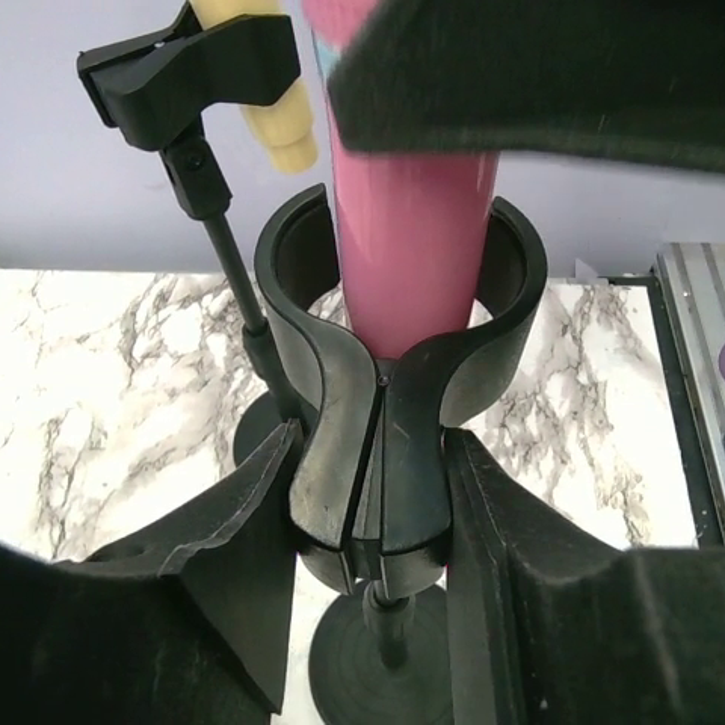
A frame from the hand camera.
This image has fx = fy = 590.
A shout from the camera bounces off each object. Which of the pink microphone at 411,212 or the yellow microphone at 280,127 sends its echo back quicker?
the pink microphone
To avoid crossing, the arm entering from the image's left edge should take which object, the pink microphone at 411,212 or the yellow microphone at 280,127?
the yellow microphone
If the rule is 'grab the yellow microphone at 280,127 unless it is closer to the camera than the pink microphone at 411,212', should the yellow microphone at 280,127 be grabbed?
yes
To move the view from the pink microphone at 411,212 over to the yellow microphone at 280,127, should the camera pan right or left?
left
